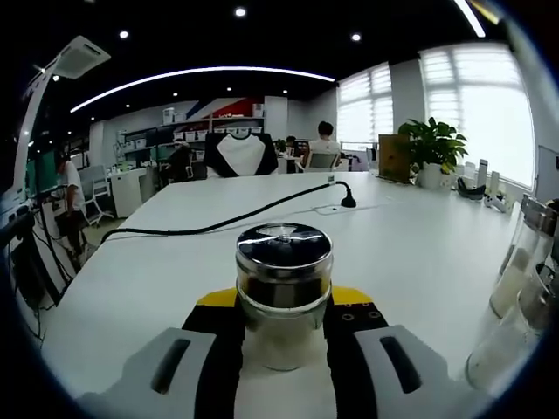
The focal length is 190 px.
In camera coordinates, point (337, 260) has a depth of 8.3 in.
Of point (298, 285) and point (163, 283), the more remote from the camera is point (163, 283).
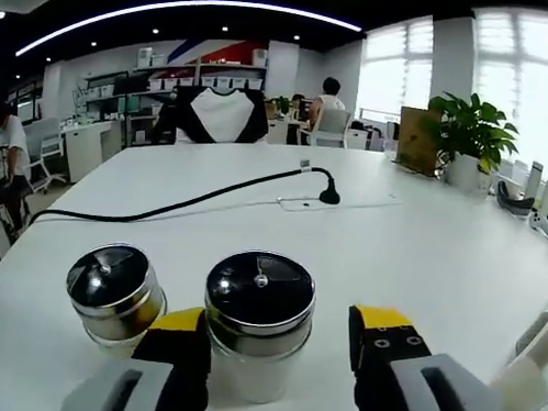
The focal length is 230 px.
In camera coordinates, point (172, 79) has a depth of 155.4 in.
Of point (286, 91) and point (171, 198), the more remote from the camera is point (286, 91).
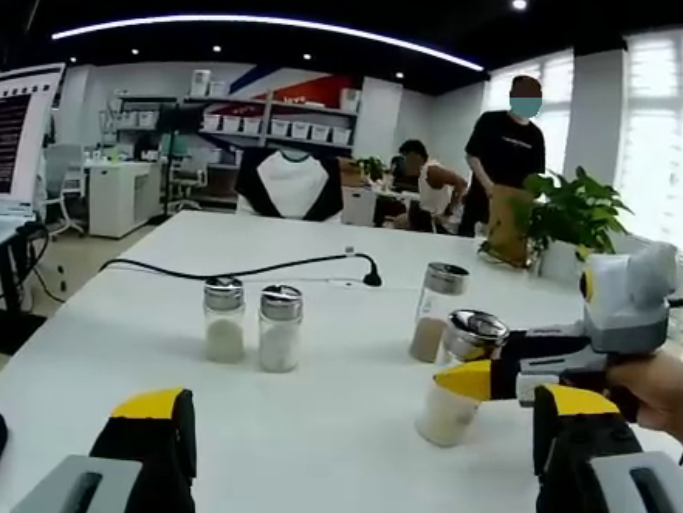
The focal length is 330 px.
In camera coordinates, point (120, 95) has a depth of 165.1 in.
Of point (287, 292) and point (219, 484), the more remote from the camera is point (287, 292).
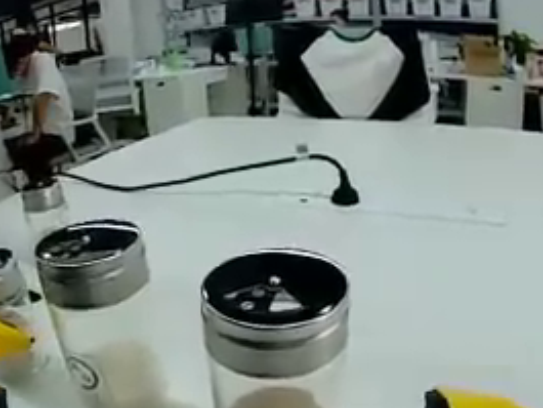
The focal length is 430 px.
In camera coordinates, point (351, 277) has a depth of 14.8 in.
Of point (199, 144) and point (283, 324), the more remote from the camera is point (199, 144).
